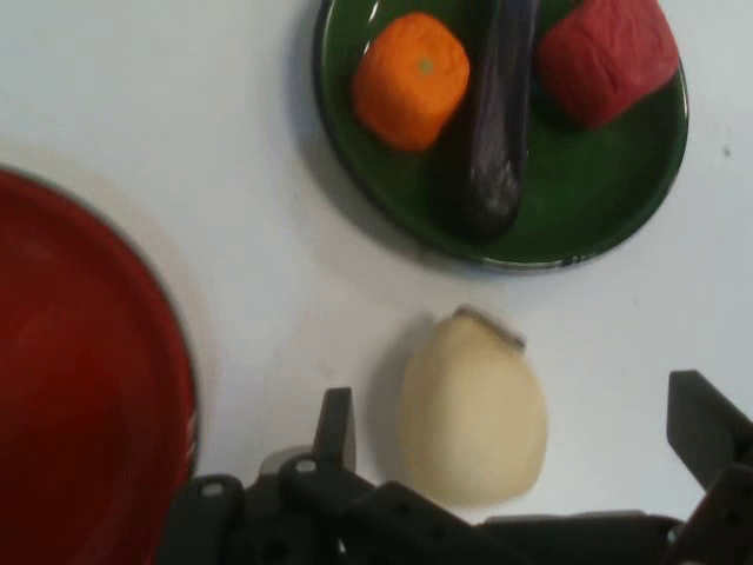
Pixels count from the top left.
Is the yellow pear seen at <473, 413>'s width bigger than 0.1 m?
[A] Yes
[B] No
[B] No

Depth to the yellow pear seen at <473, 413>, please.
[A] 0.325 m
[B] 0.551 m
[A] 0.325 m

